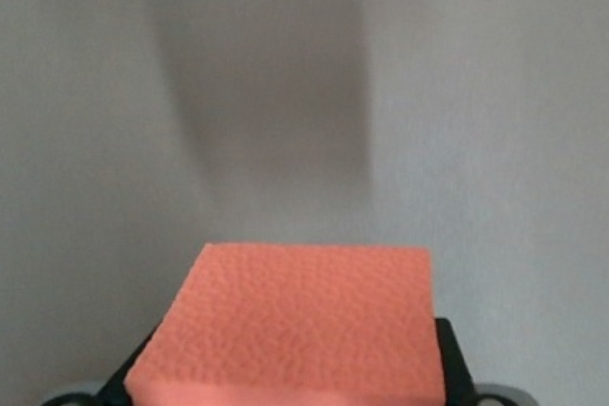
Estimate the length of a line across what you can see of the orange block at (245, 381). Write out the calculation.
Actual span ≈ 5.9 cm
Opposite edges: (126, 381), (441, 381)
Span in pixels = 441 − 126 = 315 px
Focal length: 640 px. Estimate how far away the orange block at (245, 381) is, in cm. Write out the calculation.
Distance from the camera = focal length × actual span ÷ span in pixels = 640 × 5.9 ÷ 315 = 12.0 cm
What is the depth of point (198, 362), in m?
0.122
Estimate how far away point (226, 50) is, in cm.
23.5
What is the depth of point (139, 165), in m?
0.249
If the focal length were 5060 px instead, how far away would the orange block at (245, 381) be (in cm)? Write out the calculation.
Distance from the camera = focal length × actual span ÷ span in pixels = 5060 × 5.9 ÷ 315 = 94.8 cm
